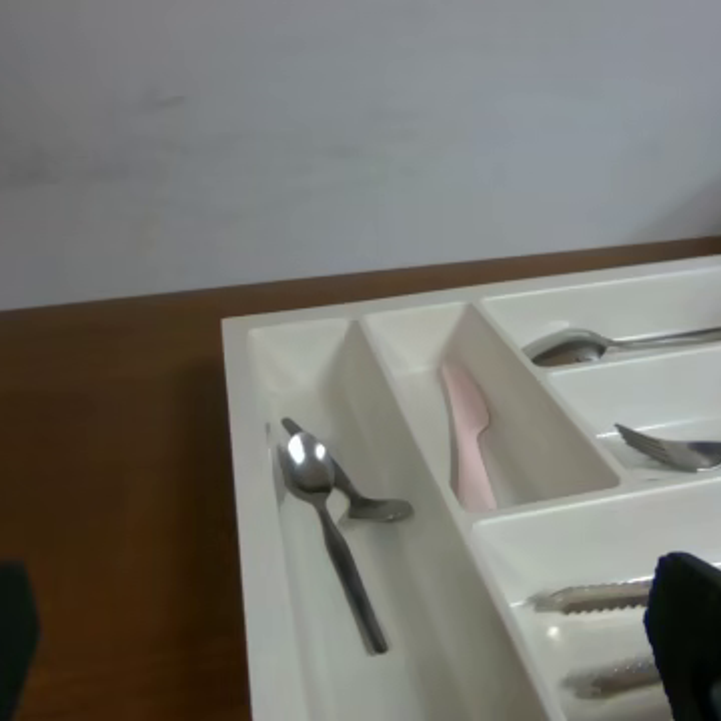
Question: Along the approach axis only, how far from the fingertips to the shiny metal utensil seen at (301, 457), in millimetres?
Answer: about 238 millimetres

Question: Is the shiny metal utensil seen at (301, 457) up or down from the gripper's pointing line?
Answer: down

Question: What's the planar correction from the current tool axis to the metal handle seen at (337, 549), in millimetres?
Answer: left: 4 millimetres; down: 157 millimetres

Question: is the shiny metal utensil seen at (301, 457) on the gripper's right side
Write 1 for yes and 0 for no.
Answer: 0

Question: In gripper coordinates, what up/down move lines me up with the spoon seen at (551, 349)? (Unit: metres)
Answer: down: 0.127 metres

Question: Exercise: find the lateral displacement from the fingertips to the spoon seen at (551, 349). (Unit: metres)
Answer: right: 0.149 metres

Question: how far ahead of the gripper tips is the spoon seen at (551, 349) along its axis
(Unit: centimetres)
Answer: about 35.6 centimetres

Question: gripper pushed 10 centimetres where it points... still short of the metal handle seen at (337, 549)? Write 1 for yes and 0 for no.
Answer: 1

